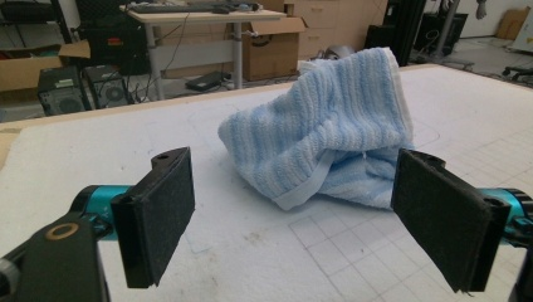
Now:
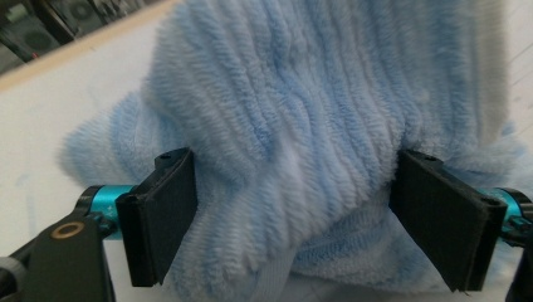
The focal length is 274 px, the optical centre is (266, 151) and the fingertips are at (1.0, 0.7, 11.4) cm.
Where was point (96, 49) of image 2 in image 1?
[188, 103]
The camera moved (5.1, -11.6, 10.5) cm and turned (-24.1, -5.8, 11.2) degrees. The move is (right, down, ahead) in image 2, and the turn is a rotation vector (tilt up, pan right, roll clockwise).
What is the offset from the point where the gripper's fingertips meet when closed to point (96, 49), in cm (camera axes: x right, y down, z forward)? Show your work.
Same point in image 1: (188, 103)
Lens distortion: small
Without the rotation = (188, 103) rotated by (24.1, 5.8, -11.2) degrees = (186, -12)
Disparity in x = 186 - 96 = 90 px
Pixels from centre = 186 - 266 = -80 px
Depth = (focal length · move right - pixels from centre · move ahead) / disparity = (274 · 5.1 - (-80) · 10.5) / 90 = (1397.4 - (-840)) / 90 = 2237.4 / 90 = 24.9 cm
Right of the camera ≈ -15.7 cm
Down from the camera ≈ -9.3 cm
Offset = (right, down, depth) - fingertips = (-15.7, -9.3, 24.9) - (1.0, 0.7, 11.4) = (-16.7, -10.0, 13.5) cm
Between the fingers? no
